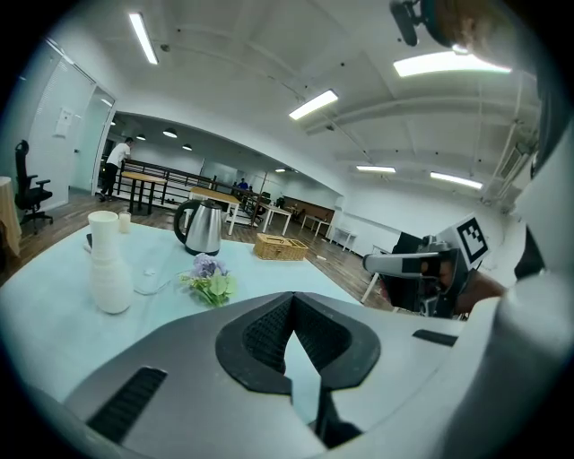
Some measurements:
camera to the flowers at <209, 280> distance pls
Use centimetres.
Around 30.4 cm
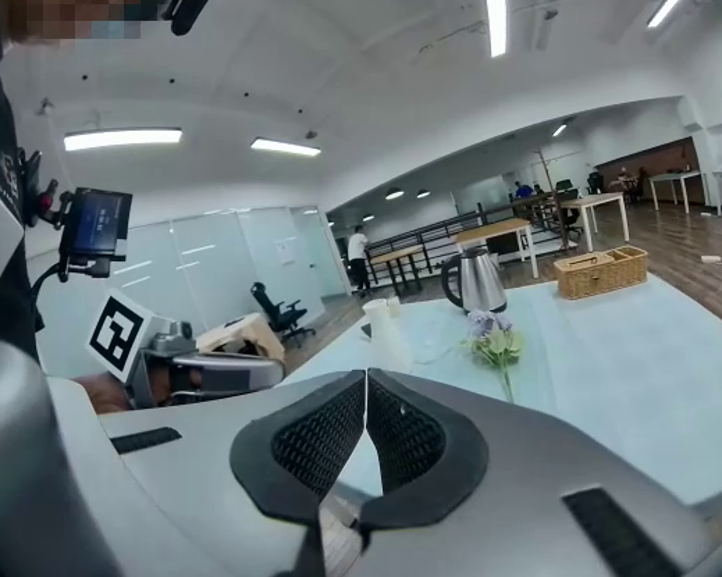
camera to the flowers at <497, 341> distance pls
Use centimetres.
Around 39.4 cm
